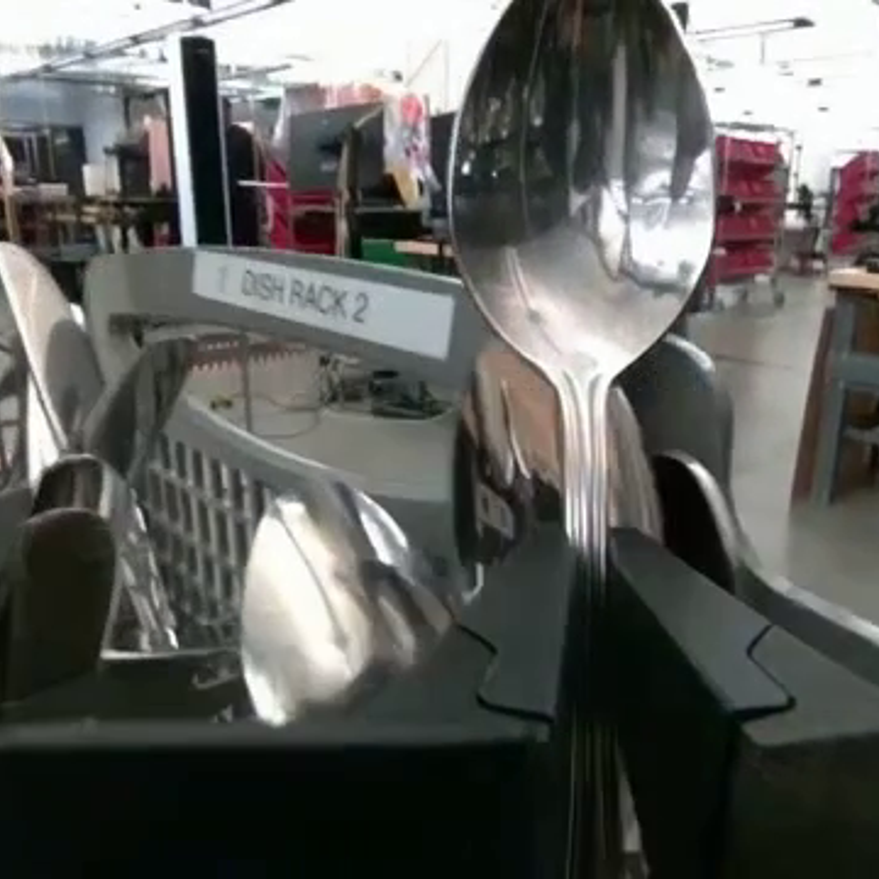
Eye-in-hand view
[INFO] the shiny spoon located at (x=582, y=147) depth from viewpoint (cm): 11
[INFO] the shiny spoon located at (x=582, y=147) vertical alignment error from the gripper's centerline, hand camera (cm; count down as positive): -5
